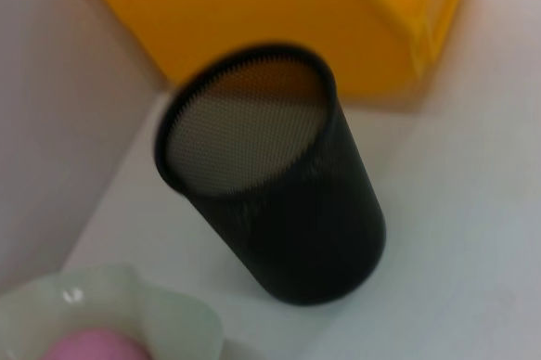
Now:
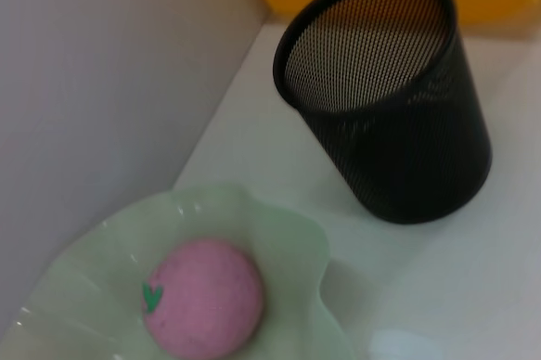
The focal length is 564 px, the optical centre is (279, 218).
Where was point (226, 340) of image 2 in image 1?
out of view
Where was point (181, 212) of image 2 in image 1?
[64, 299]
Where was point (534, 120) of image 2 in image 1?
[424, 193]
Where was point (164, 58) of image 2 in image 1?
[50, 132]
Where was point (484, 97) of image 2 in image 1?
[377, 171]
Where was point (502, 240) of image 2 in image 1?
[400, 317]
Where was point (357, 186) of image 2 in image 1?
[254, 266]
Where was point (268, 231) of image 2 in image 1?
[159, 319]
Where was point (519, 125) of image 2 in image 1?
[410, 198]
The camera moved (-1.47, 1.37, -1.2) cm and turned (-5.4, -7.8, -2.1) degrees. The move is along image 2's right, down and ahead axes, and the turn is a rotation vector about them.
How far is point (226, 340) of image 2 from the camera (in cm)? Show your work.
In image 1: out of view, so can't triangulate
Depth by eye ≈ 28.0 cm
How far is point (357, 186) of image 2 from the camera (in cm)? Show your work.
In image 1: (254, 266)
Lens distortion: small
Corrected for the turn = (254, 266) rotated by (5.4, 7.8, 2.1) degrees = (330, 213)
Shift in x = 330 - 357 = -27 px
Pixels from centre = 330 - 279 = 51 px
Depth = (focal length · move right - pixels from centre · move ahead) / shift = (564 · (-1.47) - 51 · (-1.2)) / (-27) = (-829.08 - (-61.2)) / (-27) = -767.88 / (-27) = 28.4 cm
